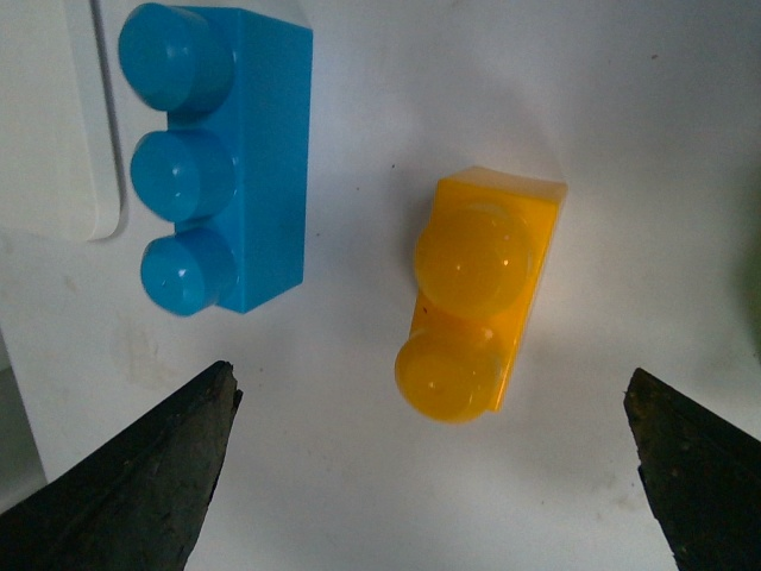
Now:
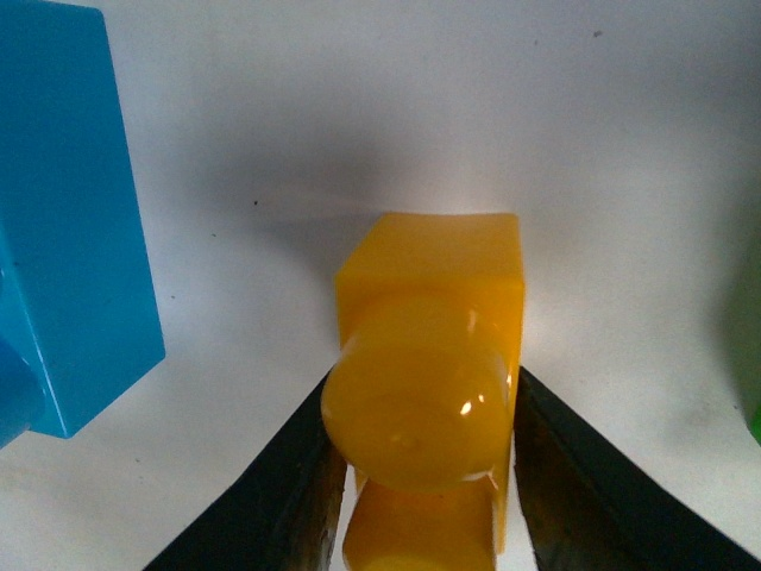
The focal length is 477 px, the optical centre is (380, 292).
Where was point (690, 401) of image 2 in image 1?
[716, 348]
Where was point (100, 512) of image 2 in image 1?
hidden
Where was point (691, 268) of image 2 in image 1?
[721, 235]
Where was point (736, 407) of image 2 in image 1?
[755, 356]
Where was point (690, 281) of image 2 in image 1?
[719, 245]
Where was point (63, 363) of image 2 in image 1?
[252, 258]
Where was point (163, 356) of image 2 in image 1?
[302, 279]
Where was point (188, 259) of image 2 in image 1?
[334, 206]
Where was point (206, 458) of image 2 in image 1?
[316, 371]
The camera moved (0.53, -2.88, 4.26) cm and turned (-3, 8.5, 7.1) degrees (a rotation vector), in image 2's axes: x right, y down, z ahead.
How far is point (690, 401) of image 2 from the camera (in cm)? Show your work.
Same point in image 1: (716, 348)
Lens distortion: small
Corrected for the turn = (716, 348) rotated by (3, -8.5, -7.1) degrees = (621, 285)
Parallax in y = 285 - 401 = -116 px
Pixels from centre = 285 - 292 = -7 px
Depth = (focal length * move down - pixels from centre * move ahead) / parallax = (477 * (-2.88) - (-7) * 4.26) / (-116) = (-1373.76 - (-29.82)) / (-116) = -1343.94 / (-116) = 11.6 cm
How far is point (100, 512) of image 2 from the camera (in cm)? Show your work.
Same point in image 1: hidden, so can't triangulate
Depth: about 19.9 cm
